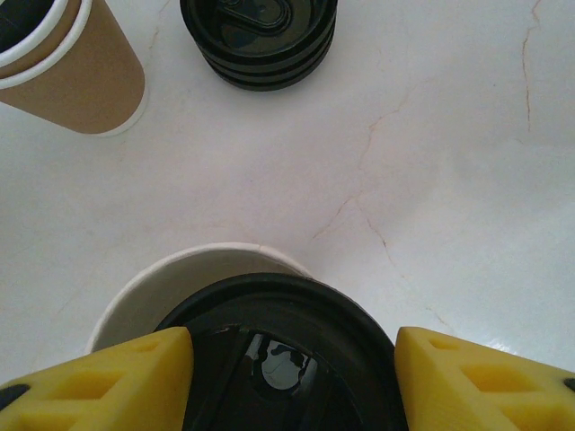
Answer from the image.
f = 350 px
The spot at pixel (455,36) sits 24 cm from the camera.
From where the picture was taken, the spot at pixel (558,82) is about 23 cm away.
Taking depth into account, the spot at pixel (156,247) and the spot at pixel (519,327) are 23 cm apart.
